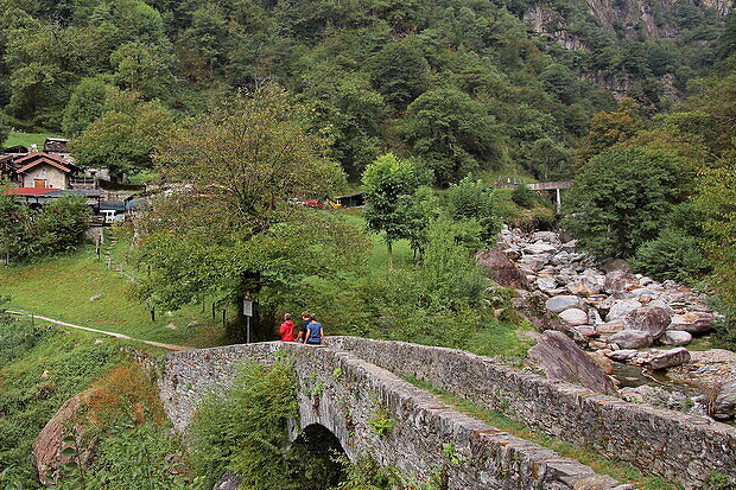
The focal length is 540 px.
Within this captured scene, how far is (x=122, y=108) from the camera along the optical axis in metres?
49.7

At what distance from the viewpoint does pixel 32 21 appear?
209 feet

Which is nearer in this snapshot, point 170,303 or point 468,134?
point 170,303

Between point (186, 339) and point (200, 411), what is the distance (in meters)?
6.10

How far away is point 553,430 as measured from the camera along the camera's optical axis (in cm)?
859

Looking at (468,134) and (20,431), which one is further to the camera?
(468,134)

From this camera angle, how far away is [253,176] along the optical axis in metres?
17.9

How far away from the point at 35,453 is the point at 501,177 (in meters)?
64.4

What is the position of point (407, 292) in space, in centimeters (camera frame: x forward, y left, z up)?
(2059, -124, -169)

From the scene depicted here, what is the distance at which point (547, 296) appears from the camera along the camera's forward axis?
3502 cm

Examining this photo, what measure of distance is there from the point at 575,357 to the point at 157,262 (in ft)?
47.8

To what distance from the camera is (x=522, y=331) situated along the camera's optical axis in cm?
2421

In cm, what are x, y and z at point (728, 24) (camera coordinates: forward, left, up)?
(8772, -4998, 3207)

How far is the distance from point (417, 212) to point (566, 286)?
40.2 ft

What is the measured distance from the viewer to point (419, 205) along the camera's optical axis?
31.2 m

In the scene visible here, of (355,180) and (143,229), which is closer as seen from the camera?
(143,229)

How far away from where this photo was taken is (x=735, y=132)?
44439 millimetres

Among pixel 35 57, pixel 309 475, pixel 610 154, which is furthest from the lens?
pixel 35 57

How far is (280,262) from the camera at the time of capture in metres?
16.0

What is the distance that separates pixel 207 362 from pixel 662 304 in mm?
24513

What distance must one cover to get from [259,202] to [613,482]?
14154mm

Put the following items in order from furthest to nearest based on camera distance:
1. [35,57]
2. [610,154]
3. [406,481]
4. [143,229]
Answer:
[35,57] > [610,154] > [143,229] > [406,481]

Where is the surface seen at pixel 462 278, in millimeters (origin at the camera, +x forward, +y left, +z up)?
(23147, -3535, -1271)
